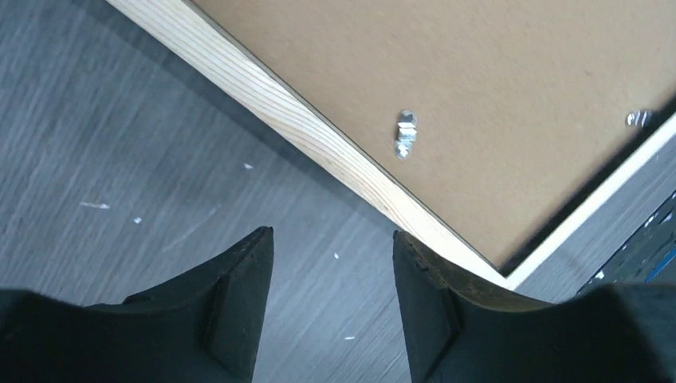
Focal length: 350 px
Okay so which is closer to the fingers, the small metal clip near (x=406, y=132) or the brown board near (x=520, y=76)?
the small metal clip
